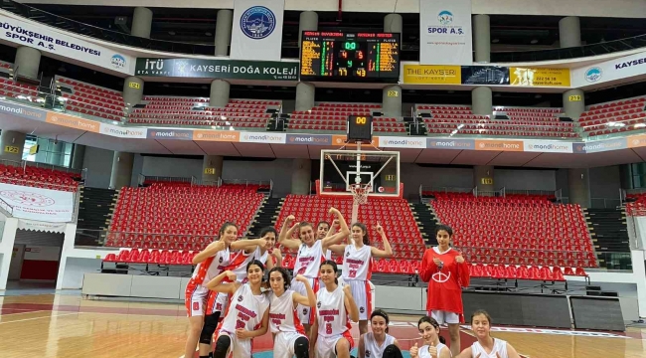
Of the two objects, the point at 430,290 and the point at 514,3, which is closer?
the point at 430,290

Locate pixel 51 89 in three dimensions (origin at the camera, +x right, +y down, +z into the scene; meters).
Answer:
(-12.01, -3.97, 18.42)

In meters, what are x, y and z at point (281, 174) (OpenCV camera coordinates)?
(-2.36, -0.26, 23.81)

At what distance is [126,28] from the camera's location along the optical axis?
24922mm

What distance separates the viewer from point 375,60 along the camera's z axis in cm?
1889

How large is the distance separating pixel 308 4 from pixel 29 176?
607 inches

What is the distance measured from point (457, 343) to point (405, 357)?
80 cm

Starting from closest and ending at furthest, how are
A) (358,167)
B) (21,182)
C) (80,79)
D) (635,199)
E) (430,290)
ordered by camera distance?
1. (430,290)
2. (358,167)
3. (21,182)
4. (635,199)
5. (80,79)

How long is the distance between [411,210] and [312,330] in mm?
14513

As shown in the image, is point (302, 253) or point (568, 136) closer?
point (302, 253)

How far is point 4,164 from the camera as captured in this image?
724 inches

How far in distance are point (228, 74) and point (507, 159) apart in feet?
47.4

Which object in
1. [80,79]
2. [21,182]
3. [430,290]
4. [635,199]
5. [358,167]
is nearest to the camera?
[430,290]

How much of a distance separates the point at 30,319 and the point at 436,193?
1873cm

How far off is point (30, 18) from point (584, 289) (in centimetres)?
2431

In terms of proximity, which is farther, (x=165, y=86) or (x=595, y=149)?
(x=165, y=86)

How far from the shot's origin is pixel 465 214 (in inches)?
697

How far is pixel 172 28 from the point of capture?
83.6 ft

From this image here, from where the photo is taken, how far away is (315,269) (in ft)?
18.0

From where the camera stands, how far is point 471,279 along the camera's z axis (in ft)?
42.5

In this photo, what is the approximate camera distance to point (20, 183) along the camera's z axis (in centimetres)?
1623

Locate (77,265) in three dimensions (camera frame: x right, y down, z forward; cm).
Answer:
(-898, 314, 1522)

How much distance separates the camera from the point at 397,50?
61.8 feet
